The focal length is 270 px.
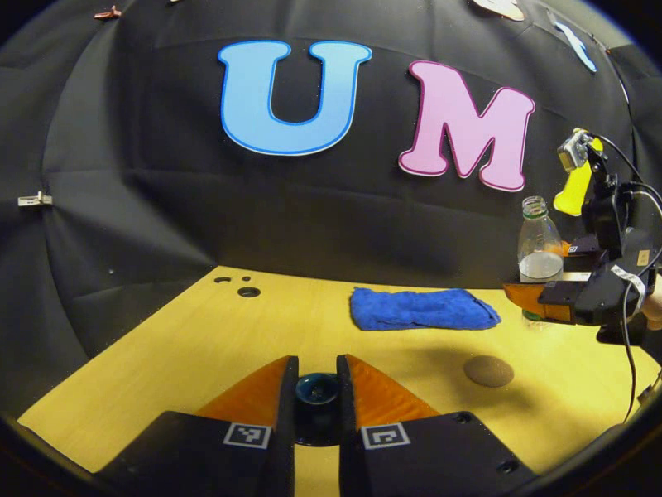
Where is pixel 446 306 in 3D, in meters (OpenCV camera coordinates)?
(0.264, 0.151, 0.550)

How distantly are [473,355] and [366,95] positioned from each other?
1.990 ft

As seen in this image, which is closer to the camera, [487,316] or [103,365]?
[103,365]

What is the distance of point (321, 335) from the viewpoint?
0.46m

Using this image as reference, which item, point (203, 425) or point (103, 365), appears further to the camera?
point (103, 365)

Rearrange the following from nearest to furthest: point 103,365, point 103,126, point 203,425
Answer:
point 203,425 → point 103,365 → point 103,126

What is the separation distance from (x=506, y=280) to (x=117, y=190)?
113.2 centimetres

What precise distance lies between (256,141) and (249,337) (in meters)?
0.44

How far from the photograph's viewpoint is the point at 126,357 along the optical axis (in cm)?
28.3

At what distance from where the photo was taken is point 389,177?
21.36 inches

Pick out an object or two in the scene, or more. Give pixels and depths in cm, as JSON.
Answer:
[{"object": "teacup lid", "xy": [319, 392], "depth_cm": 11.7}, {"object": "blue cloth", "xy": [423, 307], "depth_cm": 54.3}, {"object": "round brown coaster", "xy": [489, 369], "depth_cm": 34.8}]

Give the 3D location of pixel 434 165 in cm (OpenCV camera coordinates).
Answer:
(23.0, -20.2, 52.0)

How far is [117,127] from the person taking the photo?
1.461 ft

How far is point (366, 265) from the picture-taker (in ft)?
2.16

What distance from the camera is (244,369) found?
13.23 inches

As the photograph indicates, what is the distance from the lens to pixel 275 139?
49.9 centimetres

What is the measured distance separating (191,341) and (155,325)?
0.09 meters

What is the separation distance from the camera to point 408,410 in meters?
0.09
